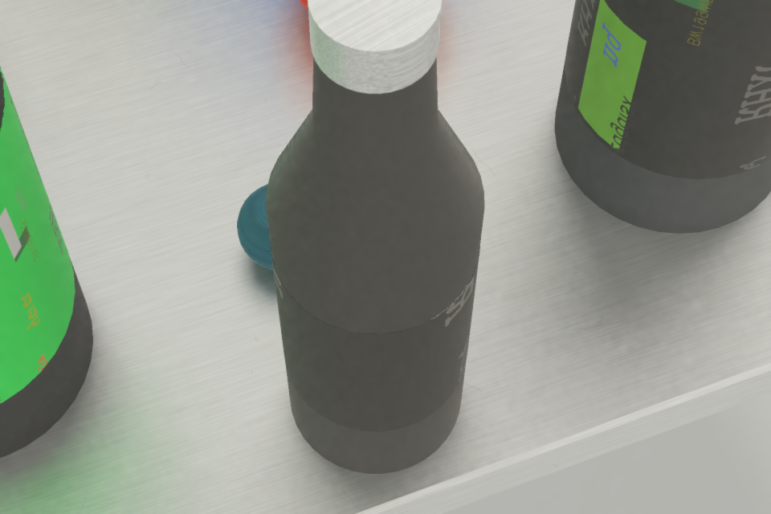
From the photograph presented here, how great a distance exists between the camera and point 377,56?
36.0cm

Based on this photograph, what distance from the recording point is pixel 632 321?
0.583 metres

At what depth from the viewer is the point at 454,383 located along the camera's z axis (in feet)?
1.712

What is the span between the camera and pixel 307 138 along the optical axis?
415 millimetres

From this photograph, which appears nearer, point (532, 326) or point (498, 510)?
point (532, 326)

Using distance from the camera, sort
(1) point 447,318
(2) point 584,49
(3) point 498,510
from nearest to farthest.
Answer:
(1) point 447,318
(2) point 584,49
(3) point 498,510

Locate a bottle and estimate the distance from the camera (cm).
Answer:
(375, 241), 42.0 cm

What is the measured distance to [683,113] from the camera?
0.530 m

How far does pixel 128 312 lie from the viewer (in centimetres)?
58.4

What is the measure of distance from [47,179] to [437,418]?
18.1 cm

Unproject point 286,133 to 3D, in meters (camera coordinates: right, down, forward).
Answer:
(-0.038, -0.047, 0.618)

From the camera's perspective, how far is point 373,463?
21.54 inches

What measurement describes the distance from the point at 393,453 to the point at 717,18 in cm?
17.6

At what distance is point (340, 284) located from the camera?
433 mm

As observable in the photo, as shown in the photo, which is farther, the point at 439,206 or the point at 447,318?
the point at 447,318

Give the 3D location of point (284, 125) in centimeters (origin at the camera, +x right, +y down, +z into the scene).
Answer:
(-3.8, -5.0, 62.0)

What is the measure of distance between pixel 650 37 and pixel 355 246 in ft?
0.453

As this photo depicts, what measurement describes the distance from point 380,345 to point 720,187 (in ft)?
0.554
